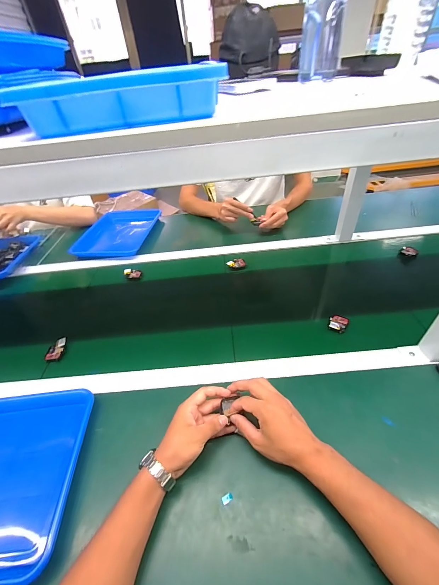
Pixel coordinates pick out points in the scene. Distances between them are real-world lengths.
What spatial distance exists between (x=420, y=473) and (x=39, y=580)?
522mm

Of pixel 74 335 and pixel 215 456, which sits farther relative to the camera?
pixel 74 335

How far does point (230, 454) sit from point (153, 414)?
0.152 meters

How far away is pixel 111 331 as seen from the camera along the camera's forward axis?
5.659 ft

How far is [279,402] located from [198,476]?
0.554ft

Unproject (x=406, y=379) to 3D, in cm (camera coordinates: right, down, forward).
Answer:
(33.5, 15.6, 46.8)

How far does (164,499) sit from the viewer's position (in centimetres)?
37.4

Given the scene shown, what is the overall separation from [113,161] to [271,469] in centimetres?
45.9

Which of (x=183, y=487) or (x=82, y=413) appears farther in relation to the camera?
(x=82, y=413)

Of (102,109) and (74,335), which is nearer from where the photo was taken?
(102,109)

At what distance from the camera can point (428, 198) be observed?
105.1 cm

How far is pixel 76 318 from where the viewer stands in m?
1.715

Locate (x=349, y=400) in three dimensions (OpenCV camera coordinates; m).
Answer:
(0.225, 0.187, 0.453)

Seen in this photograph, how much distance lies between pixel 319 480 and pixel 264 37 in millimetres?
966

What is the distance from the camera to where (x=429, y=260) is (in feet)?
2.223

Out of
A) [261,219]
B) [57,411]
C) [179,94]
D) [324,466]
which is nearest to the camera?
[179,94]

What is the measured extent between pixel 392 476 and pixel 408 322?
1.001ft

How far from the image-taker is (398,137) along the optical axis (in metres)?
0.272

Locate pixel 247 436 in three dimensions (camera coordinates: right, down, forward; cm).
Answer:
(4.1, 20.9, 37.9)

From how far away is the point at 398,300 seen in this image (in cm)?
76.3

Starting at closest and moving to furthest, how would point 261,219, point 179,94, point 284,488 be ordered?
point 179,94 → point 284,488 → point 261,219

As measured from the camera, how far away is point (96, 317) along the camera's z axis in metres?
1.698

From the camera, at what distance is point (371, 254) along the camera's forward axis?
78.6 cm
